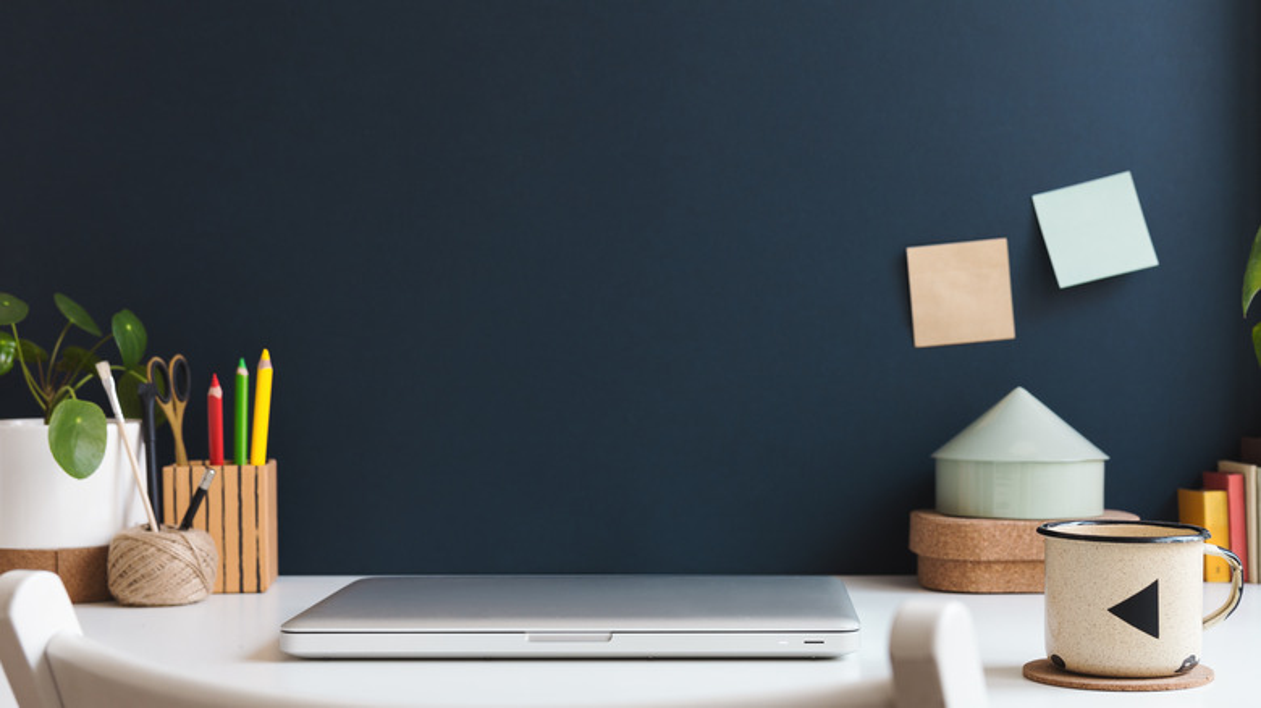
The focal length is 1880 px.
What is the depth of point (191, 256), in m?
1.422
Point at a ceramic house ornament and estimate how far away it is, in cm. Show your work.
Position in the image: (1020, 466)
Endpoints: (936, 463), (1103, 467)
Apparent span = √((1103 − 936)² + (467 − 463)²) = 167 px
Real span ≈ 11.5 cm
Distance from the camera = focal length × real span ÷ apparent span = 1880 × 11.5 ÷ 167 = 129.5 cm
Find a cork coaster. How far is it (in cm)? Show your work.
Position in the image: (1113, 682)
Endpoints: (1025, 676), (1210, 682)
Apparent span = √((1210 − 1025)² + (682 − 676)²) = 185 px
Real span ≈ 10.0 cm
Distance from the camera = focal length × real span ÷ apparent span = 1880 × 10.0 ÷ 185 = 101.6 cm
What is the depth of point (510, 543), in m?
1.410
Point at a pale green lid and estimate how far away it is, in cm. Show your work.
Position in the image: (1020, 435)
Endpoints: (933, 453), (1106, 456)
Apparent span = √((1106 − 933)² + (456 − 453)²) = 173 px
Real span ≈ 12.0 cm
Distance from the camera = focal length × real span ÷ apparent span = 1880 × 12.0 ÷ 173 = 130.4 cm
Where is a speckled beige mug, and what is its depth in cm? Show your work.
Position in the image: (1129, 597)
Endpoints: (1046, 600), (1242, 592)
Apparent span = √((1242 − 1046)² + (600 − 592)²) = 196 px
Real span ≈ 10.6 cm
Distance from the camera = focal length × real span ÷ apparent span = 1880 × 10.6 ÷ 196 = 101.7 cm
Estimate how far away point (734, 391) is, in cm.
140.1
